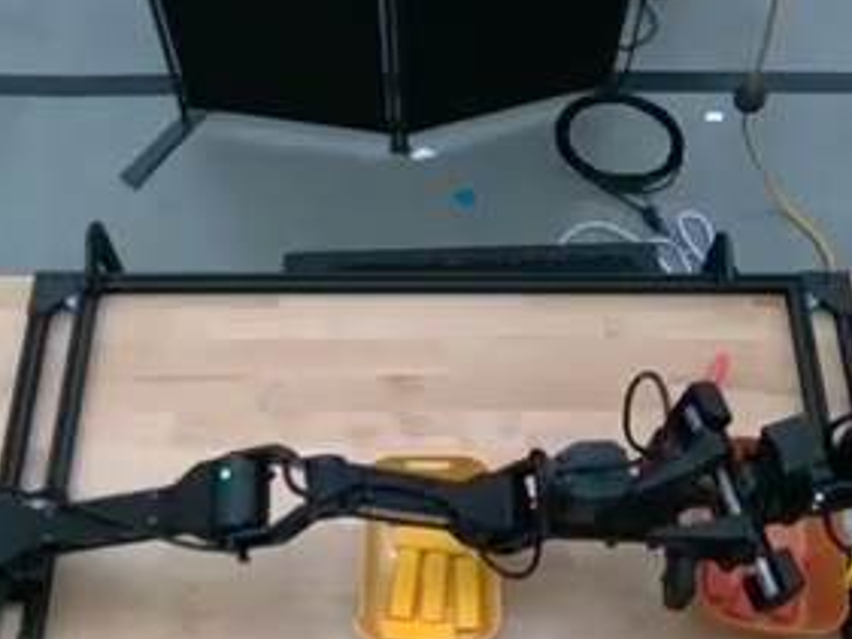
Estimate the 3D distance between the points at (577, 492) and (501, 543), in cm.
10.7
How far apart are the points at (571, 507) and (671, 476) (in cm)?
14.9
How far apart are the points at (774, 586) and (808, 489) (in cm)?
8.0
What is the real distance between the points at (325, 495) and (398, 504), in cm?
7.1
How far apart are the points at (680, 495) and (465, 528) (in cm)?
19.9
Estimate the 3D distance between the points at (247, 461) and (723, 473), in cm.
40.8
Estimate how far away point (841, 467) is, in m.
0.760
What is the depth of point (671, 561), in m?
0.901
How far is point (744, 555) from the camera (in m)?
0.724
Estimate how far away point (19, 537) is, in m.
0.903
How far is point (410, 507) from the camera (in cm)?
87.2
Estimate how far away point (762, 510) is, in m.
0.741
